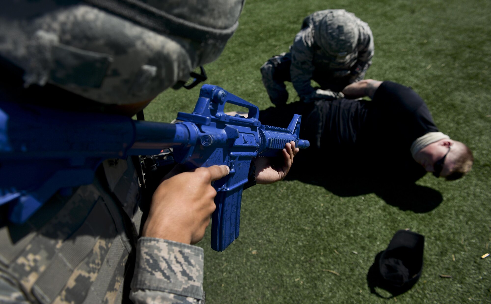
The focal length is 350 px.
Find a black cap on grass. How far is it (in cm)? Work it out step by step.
Pixel: (398, 263)
Edges: (377, 293), (418, 234)
Span in the image = √((418 − 377)² + (293 − 234)²) = 72 px
Actual span ≈ 30.1 cm
Depth = focal length × actual span ÷ span in the image = 350 × 30.1 ÷ 72 = 146.3 cm
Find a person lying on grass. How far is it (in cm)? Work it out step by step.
Pixel: (374, 134)
Edges: (260, 114), (472, 156)
Span in the image = √((472 − 260)² + (156 − 114)²) = 216 px
Actual span ≈ 112.2 cm
Depth = focal length × actual span ÷ span in the image = 350 × 112.2 ÷ 216 = 181.8 cm
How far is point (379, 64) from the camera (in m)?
2.308
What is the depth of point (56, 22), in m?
0.566
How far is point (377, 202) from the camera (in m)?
1.695
